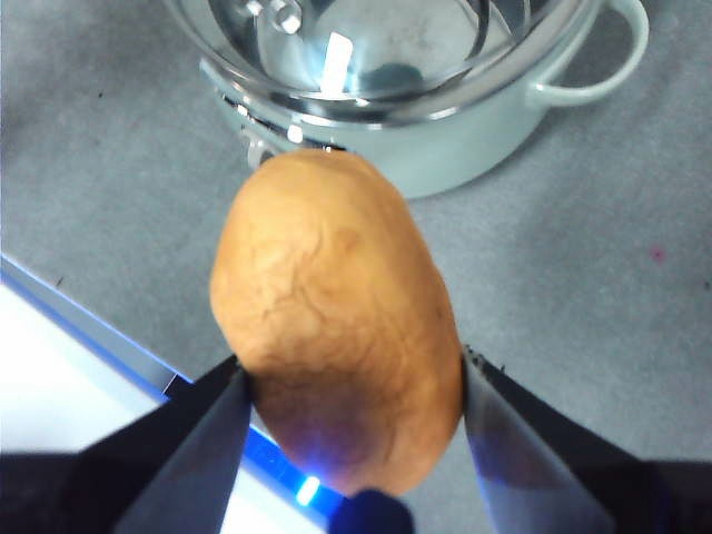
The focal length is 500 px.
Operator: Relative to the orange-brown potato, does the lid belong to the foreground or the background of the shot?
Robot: the background
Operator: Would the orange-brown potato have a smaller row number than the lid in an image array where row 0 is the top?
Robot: no
